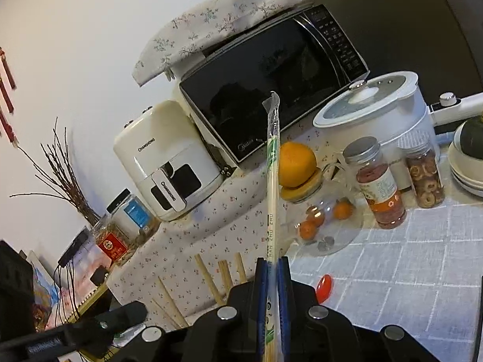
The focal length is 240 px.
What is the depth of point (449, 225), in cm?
29.0
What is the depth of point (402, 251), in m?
0.319
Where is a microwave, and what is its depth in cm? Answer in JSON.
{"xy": [298, 55], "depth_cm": 50.3}
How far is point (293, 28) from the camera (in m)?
0.477
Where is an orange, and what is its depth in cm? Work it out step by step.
Pixel: (298, 161)
Opposite edges: (296, 187), (299, 143)
Size in pixels = √((299 − 296)² + (187 − 143)²) = 44 px
Actual size ≈ 7.1 cm
Depth = focal length × actual size / size in pixels = 240 × 7.1 / 44 = 38.7 cm
